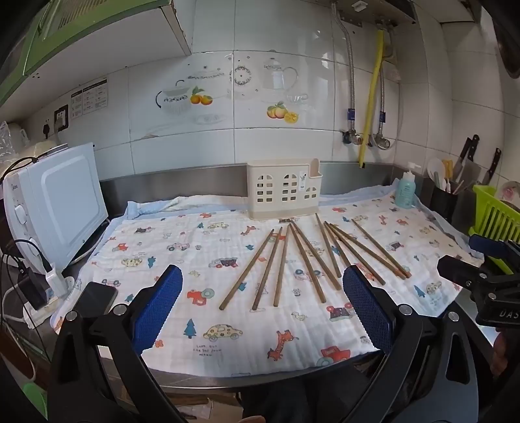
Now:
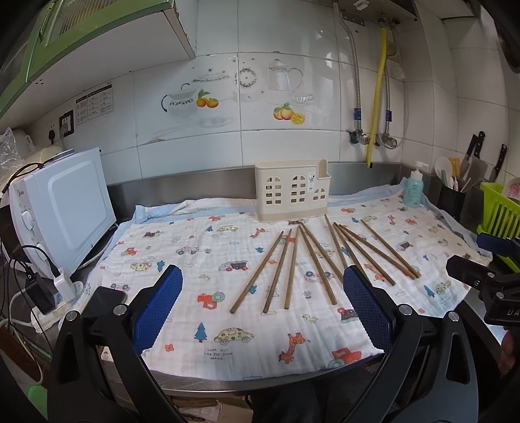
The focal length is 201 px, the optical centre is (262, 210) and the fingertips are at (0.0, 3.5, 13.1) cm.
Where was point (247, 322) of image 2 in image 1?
[236, 319]
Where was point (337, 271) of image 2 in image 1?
[327, 270]
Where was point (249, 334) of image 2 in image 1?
[237, 331]
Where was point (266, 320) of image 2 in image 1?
[255, 317]
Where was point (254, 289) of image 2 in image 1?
[243, 287]
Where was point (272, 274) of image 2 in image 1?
[262, 272]
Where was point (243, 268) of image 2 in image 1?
[233, 265]
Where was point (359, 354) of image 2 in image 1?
[349, 353]
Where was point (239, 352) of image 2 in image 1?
[227, 349]
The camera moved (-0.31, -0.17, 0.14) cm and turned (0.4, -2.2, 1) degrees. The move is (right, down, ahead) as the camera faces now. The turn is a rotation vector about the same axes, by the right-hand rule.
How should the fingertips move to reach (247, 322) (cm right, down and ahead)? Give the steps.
Match in image 1: (236, 319)
Lens distortion: too large to triangulate
Depth ≈ 24.8 cm
Right of the camera ≈ -2.1 cm
Down from the camera ≈ 15.6 cm
From the fingertips = (right, down, depth) − fingertips = (-2.1, 15.6, 24.8) − (0.0, 3.5, 13.1) = (-2.1, 12.1, 11.7) cm
Between the fingers? no
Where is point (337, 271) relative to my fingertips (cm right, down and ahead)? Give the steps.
Match in image 1: (327, 270)
Lens distortion: small
With the camera's turn undone = (327, 270) rotated by (-0.4, 2.2, -1) degrees = (337, 271)
Parallax in x = 337 − 337 = 0 px, too small to triangulate
Depth ≈ 32.4 cm
Right of the camera ≈ 13.3 cm
Down from the camera ≈ 10.8 cm
From the fingertips = (right, down, depth) − fingertips = (13.3, 10.8, 32.4) − (0.0, 3.5, 13.1) = (13.3, 7.3, 19.3) cm
Between the fingers? no
